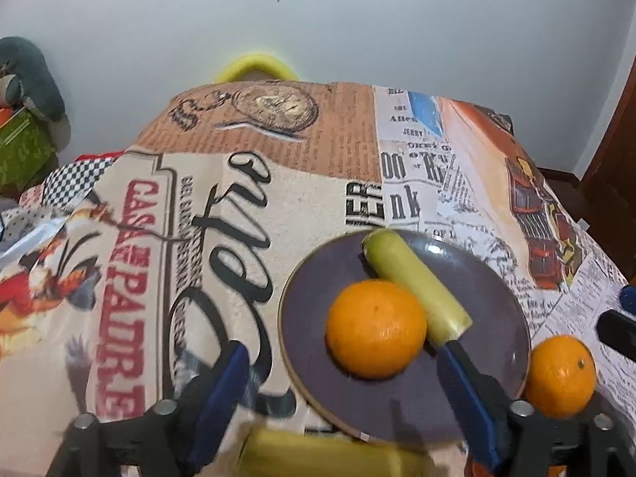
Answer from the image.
Operator: Is the width of the orange seen at (376,329) too great for fingers that open to 0.04m? Answer in JSON.
Robot: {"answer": true}
Operator: In camera terms, the target is the longer yellow-green stalk seen at (387,252): what left/right, up/down and forward/back move should the dark purple plate seen at (407,408) make to get there? I need it in m. Positive means left and down and forward. Answer in JSON.
Robot: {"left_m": 0.007, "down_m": -0.103, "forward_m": 0.056}
Operator: which way does the orange seen at (376,329) move in the image to get to the dark purple plate seen at (407,408), up or down? Answer in JSON.
Robot: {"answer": "down"}
